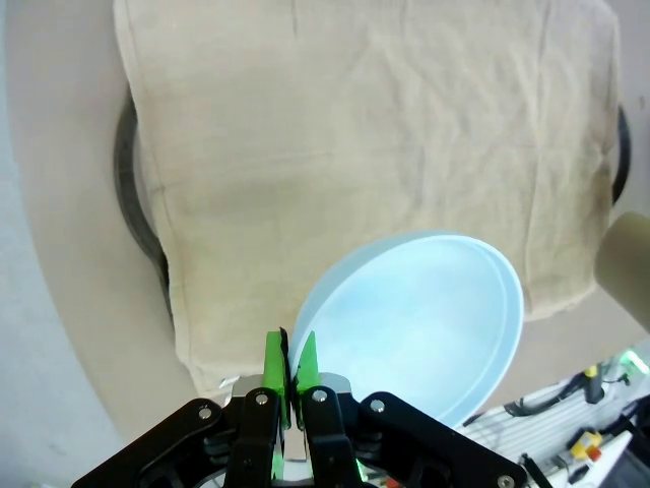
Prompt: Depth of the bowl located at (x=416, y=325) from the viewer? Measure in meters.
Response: It's roughly 0.165m from the lens.

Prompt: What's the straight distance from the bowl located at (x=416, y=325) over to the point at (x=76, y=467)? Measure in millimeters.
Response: Somewhere around 2207mm.

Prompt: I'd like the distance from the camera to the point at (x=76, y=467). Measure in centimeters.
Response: The camera is 146.5cm from the point at (x=76, y=467).

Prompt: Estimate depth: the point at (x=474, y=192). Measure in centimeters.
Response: The point at (x=474, y=192) sits about 26.9cm away.

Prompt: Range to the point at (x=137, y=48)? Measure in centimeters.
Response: 18.8cm.

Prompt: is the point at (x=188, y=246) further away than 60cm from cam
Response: no

